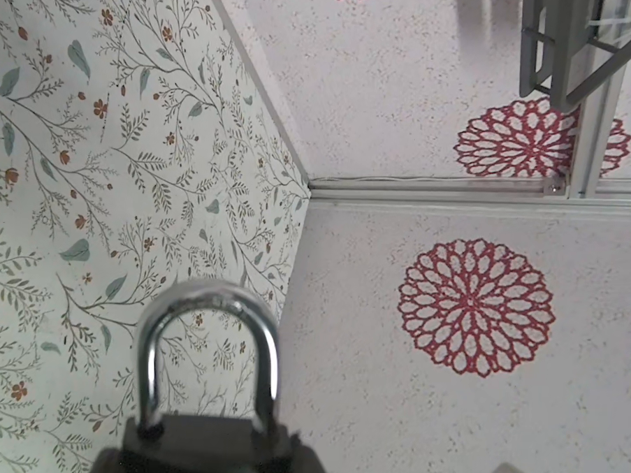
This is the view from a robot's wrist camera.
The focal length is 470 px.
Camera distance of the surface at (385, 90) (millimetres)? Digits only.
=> 724
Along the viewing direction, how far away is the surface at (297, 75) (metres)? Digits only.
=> 0.730
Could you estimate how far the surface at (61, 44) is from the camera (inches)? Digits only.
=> 13.8
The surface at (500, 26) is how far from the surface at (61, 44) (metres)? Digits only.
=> 0.503
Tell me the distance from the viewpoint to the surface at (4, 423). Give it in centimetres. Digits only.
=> 32.8
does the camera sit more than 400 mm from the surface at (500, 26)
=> yep
